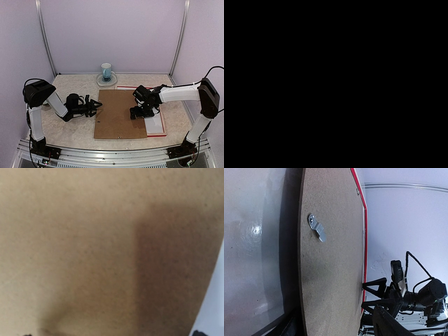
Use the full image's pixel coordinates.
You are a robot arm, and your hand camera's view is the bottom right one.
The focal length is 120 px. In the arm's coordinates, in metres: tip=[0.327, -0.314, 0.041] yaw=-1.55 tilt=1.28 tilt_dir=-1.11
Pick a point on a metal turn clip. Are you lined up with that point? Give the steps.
Metal turn clip: pixel (317, 230)
Spot straight below the gripper: (315, 309)
Offset right in the image ≈ 0.005 m
Offset up in the image ≈ 0.069 m
Image right, in the arm's axes = (cos(yaw), sin(yaw)) = (cos(-1.55), sin(-1.55)) = (0.021, -1.000)
Image up, in the arm's axes = (-sin(yaw), cos(yaw)) = (1.000, 0.021)
Move = offset right · image right + offset up · image up = 0.005 · (0.021, -1.000) + 0.069 · (1.000, 0.021) = (0.069, -0.004) m
Goal = tip + move = (0.327, -0.314) + (0.069, -0.004) = (0.396, -0.318) m
Distance to move = √(0.069² + (-0.004)²) = 0.069 m
Lined up (within 0.02 m)? 0.069 ≥ 0.02, so no
